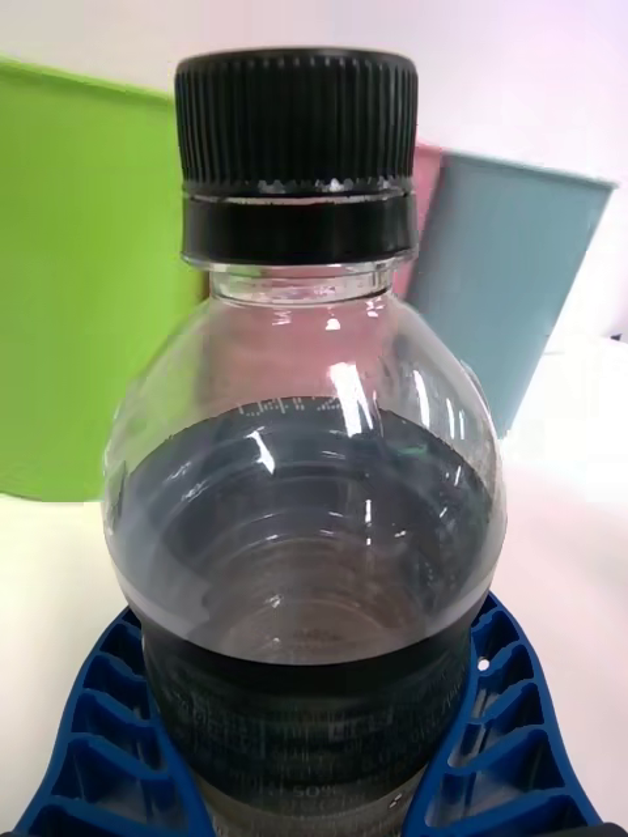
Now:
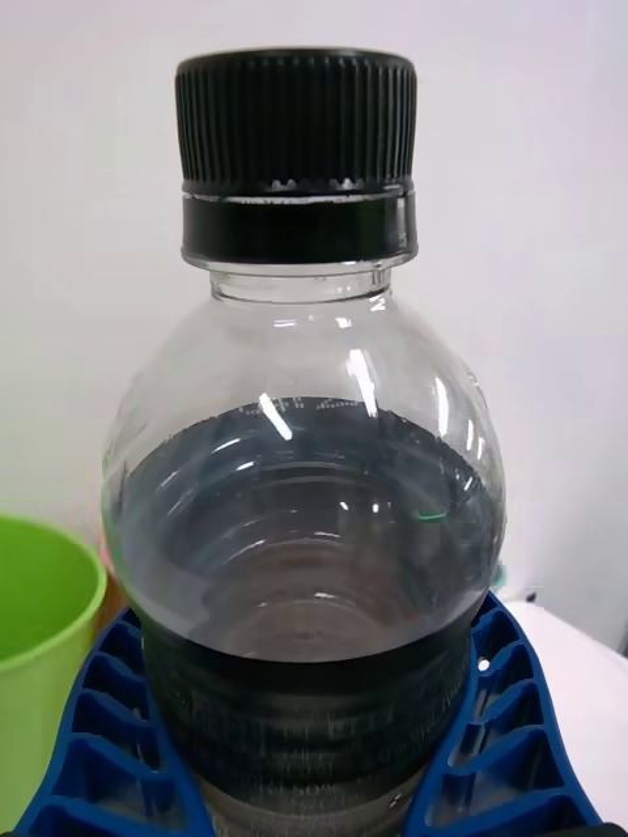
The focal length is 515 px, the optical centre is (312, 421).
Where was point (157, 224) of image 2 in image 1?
out of view
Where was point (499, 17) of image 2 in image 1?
out of view
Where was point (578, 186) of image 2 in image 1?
out of view
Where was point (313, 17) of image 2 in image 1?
out of view
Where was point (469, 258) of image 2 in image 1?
out of view
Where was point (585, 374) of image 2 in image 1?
out of view
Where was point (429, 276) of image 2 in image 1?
out of view
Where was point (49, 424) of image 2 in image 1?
out of view
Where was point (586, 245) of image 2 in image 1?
out of view
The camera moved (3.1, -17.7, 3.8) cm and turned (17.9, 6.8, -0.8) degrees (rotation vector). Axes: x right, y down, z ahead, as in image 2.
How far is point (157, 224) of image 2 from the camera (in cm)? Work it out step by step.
Same point in image 1: out of view, so can't triangulate
Depth by eye ≈ 35.3 cm
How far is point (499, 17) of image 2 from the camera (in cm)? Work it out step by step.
Same point in image 1: out of view, so can't triangulate
Depth by eye ≈ 45.9 cm
